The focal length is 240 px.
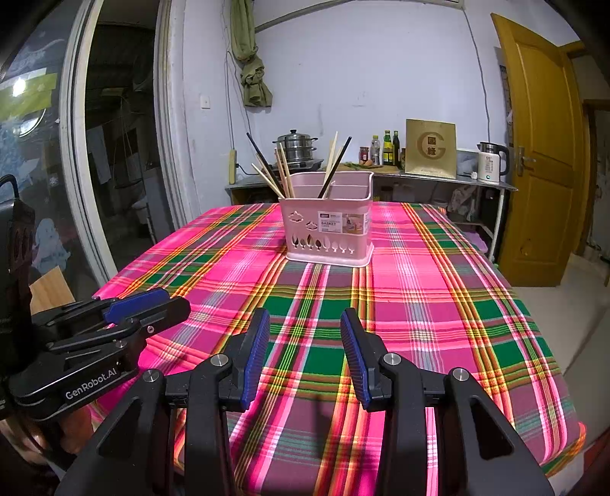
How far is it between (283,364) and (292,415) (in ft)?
0.194

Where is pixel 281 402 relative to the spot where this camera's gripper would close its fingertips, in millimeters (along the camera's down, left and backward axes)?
(92, 20, -48)

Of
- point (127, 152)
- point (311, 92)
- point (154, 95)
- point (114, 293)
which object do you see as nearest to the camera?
point (114, 293)

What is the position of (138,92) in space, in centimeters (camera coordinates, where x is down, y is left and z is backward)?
(-178.5, 179.7, -159.8)

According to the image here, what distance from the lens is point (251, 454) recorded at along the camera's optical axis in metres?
0.131

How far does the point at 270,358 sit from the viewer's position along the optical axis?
225mm

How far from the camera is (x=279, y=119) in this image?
5.312ft

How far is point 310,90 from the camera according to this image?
1.448 meters

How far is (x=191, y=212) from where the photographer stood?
1.285 meters

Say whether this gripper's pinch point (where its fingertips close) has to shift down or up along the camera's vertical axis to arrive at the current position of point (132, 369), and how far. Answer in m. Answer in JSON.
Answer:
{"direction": "down", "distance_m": 0.019}

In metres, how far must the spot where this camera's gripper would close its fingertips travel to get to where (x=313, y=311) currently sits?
0.161

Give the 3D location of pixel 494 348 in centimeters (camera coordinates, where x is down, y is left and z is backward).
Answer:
(10.2, -21.2, -18.0)

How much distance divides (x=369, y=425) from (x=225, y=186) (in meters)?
1.549

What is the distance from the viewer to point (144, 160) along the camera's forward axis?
226.4 cm

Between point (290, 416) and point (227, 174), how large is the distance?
1535 millimetres

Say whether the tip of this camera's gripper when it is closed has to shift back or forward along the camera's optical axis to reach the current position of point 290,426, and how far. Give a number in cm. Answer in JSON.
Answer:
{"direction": "forward", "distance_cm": 2.6}

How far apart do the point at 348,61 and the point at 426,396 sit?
75.16 inches

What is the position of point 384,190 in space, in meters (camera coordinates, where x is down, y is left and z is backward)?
(-0.456, -0.562, -1.513)

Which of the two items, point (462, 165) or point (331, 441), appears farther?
point (462, 165)

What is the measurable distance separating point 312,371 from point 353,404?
5.4cm

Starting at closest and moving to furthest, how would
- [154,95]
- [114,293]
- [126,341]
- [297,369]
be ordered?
1. [126,341]
2. [297,369]
3. [114,293]
4. [154,95]

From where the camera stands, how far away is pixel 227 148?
139.7cm

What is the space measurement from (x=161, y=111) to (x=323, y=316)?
1.472m

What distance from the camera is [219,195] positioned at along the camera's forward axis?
142.5cm

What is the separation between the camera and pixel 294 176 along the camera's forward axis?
1.383ft

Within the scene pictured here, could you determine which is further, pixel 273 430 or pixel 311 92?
pixel 311 92

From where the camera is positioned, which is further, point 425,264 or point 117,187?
point 117,187
